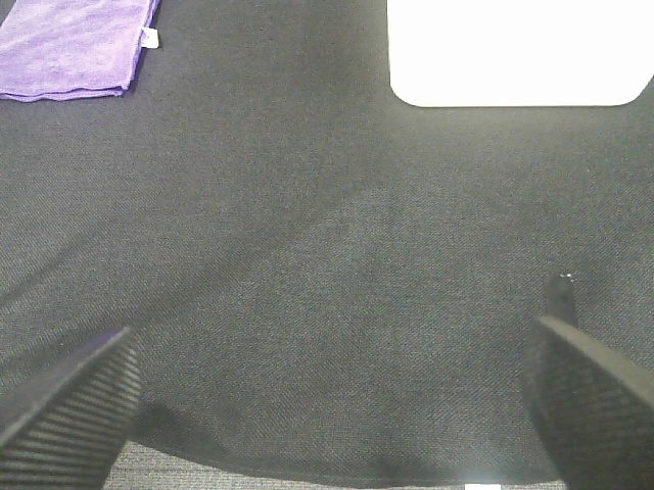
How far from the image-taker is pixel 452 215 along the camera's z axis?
15.37 inches

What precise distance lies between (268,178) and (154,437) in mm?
207

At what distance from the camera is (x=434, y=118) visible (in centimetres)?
44.6

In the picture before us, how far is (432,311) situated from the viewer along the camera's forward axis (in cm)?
34.8

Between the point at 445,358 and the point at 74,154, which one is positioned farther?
the point at 74,154

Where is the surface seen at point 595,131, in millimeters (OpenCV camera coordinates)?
(222, -80, 428)

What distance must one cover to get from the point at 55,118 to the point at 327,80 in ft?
0.823

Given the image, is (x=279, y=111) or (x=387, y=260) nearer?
(x=387, y=260)

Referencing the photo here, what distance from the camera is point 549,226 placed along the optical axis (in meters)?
0.382

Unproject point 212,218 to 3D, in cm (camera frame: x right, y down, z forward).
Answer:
(-9.0, -0.7, 40.0)

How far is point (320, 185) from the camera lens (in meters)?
0.413

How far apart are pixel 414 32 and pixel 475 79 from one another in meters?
0.070

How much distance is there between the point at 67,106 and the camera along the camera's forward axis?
0.479 meters

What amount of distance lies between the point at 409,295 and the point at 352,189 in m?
0.102

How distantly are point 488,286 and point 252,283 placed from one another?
16.6 cm

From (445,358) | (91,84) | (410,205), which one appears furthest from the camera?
(91,84)

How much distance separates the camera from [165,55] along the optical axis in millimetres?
512

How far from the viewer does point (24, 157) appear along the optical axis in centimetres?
44.3

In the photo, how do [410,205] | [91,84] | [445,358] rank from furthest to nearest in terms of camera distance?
[91,84]
[410,205]
[445,358]

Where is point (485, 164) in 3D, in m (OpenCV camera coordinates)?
(0.129, -0.051, 0.416)

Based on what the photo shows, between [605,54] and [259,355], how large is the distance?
341 mm

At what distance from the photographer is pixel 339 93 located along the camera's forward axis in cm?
47.1

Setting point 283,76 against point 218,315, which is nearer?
point 218,315
